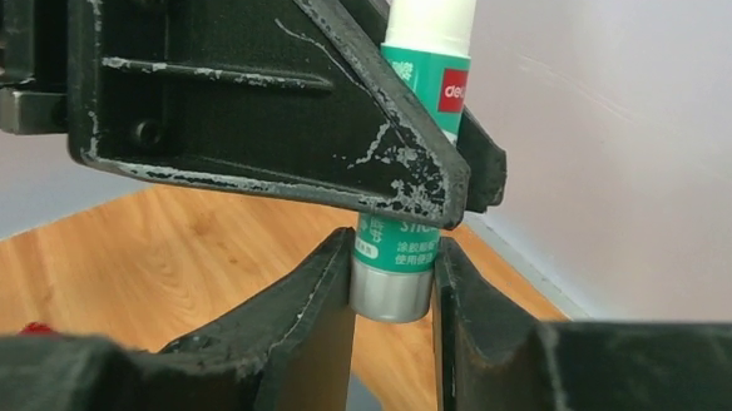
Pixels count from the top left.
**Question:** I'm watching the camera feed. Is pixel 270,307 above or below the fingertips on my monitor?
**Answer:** below

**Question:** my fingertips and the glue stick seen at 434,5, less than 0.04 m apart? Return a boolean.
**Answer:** false

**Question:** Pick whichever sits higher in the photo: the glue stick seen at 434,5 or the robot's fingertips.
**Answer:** the glue stick seen at 434,5

